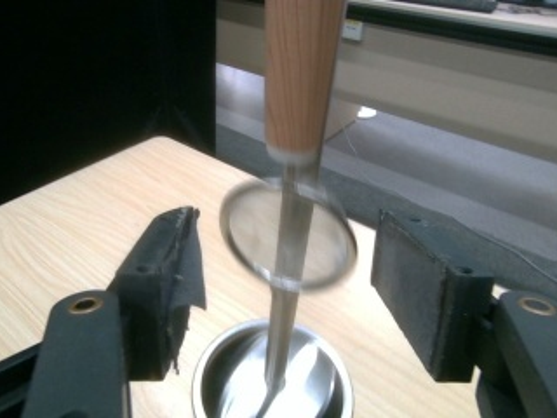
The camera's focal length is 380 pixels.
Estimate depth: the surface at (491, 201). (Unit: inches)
75.2 in
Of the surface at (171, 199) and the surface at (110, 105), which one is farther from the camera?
The surface at (110, 105)
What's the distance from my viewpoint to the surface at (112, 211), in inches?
20.9 in
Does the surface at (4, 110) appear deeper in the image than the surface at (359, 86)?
Nope
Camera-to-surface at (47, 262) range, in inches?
17.5 in
